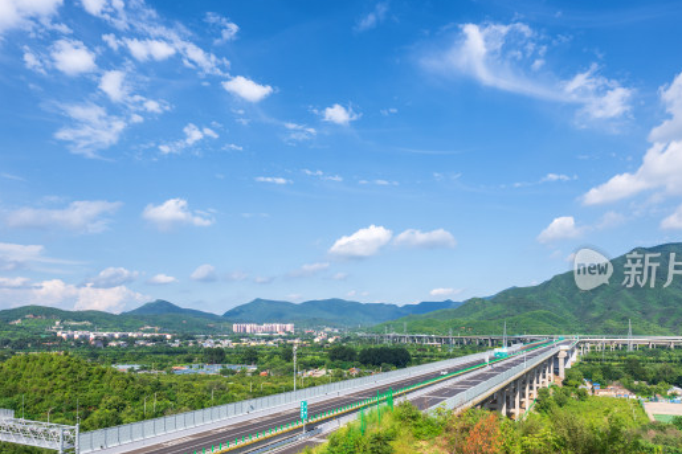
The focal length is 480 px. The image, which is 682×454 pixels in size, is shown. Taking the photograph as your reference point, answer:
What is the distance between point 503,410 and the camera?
2420 inches

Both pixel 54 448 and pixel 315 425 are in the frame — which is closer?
pixel 54 448

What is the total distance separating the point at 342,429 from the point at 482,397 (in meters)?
23.5

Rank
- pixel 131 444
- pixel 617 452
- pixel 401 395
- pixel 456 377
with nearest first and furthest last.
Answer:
pixel 617 452
pixel 131 444
pixel 401 395
pixel 456 377

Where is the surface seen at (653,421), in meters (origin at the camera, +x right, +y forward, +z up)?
(38.81, 57.92, -24.52)

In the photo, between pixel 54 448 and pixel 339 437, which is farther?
pixel 54 448

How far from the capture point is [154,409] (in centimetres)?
7057

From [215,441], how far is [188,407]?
39.7 metres

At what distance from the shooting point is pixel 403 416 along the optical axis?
27357 millimetres

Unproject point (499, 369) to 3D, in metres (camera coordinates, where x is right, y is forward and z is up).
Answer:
(24.51, 72.55, -22.52)

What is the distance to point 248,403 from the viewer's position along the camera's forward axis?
168 ft

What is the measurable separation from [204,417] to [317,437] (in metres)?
14.3

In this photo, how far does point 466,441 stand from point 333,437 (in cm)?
608

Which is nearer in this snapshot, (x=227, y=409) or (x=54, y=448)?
(x=54, y=448)

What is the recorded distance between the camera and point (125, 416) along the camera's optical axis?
67.1 metres

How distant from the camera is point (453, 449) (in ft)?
64.3

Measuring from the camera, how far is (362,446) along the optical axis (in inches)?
754

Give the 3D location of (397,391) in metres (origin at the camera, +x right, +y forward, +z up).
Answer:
(6.86, 56.33, -20.12)

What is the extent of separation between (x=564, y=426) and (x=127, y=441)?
3466 cm

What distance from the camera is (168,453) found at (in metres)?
36.4

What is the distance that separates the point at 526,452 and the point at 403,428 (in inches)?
270

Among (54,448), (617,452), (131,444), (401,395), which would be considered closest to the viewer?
(617,452)

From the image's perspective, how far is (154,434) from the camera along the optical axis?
41.3 m
